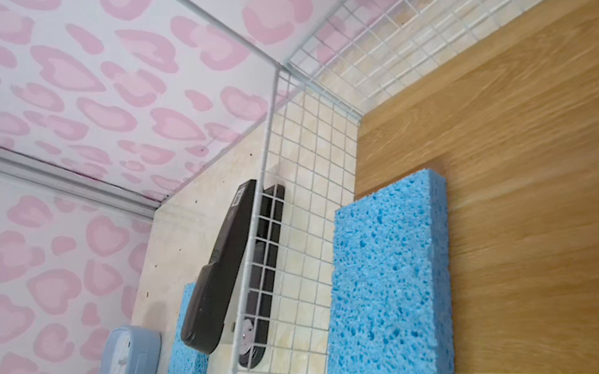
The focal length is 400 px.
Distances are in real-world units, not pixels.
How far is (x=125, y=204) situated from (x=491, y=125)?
29.17 inches

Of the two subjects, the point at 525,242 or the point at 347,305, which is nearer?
the point at 525,242

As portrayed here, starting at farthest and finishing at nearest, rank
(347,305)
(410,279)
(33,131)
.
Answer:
(33,131), (347,305), (410,279)

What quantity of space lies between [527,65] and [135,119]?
0.52m

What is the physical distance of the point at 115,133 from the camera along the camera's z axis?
632 millimetres

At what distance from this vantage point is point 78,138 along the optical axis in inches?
26.05

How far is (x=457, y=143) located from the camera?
0.707 feet

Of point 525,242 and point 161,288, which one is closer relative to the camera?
point 525,242

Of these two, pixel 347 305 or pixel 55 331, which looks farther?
pixel 55 331

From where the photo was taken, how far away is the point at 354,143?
0.32 meters

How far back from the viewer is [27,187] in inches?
29.58

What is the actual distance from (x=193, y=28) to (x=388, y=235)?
315 millimetres

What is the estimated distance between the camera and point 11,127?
66.1cm

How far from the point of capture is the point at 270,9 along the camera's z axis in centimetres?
39.8

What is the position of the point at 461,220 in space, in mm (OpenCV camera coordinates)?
(84, 17, 197)

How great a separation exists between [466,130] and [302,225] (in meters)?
0.17

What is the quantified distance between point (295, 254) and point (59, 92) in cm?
40.6

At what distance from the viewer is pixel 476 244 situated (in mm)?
185

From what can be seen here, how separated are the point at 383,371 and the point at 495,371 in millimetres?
54

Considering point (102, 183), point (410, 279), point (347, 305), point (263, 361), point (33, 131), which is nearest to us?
point (410, 279)

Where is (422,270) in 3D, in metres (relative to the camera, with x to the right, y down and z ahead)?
(0.061, 0.039, 0.187)

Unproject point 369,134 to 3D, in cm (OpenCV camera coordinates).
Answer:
(5.1, -3.4, 28.5)

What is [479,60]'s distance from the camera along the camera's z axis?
0.728ft
